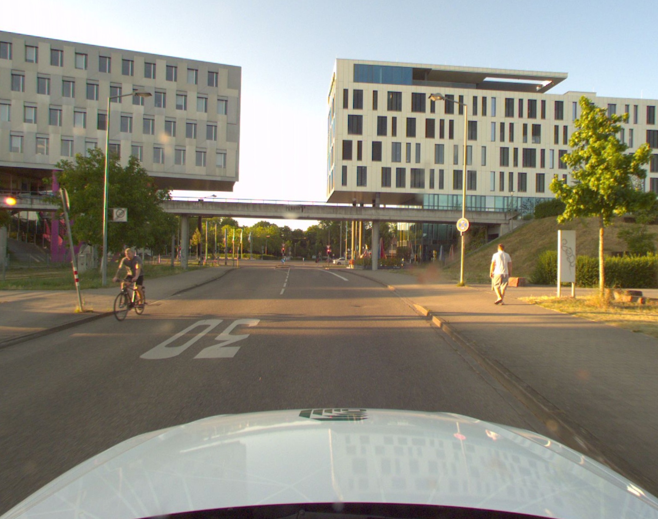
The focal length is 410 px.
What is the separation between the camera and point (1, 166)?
49.3 meters

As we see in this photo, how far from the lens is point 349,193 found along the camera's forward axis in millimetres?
57412

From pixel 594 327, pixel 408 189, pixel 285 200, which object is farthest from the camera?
pixel 408 189

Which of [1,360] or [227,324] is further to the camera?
[227,324]

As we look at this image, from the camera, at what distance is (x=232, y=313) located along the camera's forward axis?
434 inches

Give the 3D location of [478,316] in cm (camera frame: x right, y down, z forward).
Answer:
(345, 129, 953)

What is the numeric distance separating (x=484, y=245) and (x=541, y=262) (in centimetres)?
2178

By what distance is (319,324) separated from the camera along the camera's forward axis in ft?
30.1

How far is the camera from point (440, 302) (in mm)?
13074

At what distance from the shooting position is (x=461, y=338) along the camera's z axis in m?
7.05

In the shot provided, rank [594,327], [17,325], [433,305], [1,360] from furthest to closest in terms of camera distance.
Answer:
[433,305] > [17,325] > [594,327] > [1,360]

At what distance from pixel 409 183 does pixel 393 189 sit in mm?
2379

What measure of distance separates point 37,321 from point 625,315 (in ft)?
43.9

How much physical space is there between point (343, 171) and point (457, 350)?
5074cm

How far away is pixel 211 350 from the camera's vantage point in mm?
6743

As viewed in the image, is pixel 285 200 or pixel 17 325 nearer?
pixel 17 325

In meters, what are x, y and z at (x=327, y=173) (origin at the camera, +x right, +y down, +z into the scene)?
(-0.23, -13.97, 67.22)

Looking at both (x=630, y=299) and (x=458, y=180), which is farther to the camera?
(x=458, y=180)

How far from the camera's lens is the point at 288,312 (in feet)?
37.2

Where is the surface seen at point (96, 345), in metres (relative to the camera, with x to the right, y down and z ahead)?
(-4.02, 1.48, 7.14)

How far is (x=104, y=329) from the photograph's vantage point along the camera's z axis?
882 cm

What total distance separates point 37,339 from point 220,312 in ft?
14.1

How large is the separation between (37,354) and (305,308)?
669 cm
